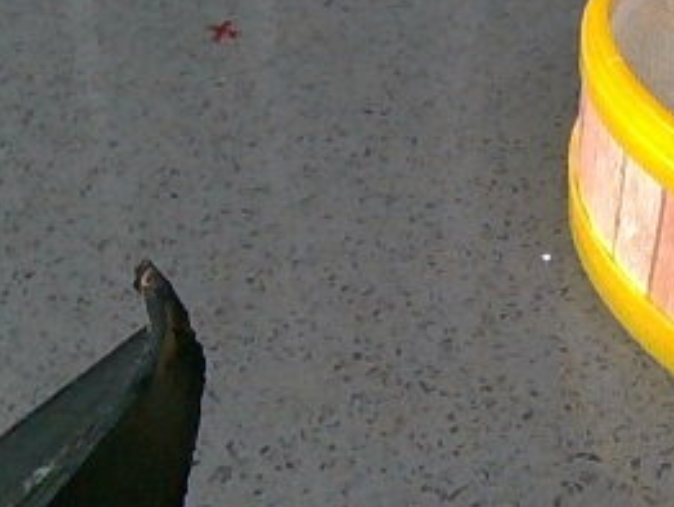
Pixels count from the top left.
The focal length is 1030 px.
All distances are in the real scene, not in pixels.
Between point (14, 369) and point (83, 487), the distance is 20.3 centimetres.
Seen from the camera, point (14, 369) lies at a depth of 27.8 centimetres.
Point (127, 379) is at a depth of 9.2 centimetres.
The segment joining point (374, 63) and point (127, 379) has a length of 31.8 centimetres.
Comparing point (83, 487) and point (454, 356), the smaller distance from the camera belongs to point (83, 487).
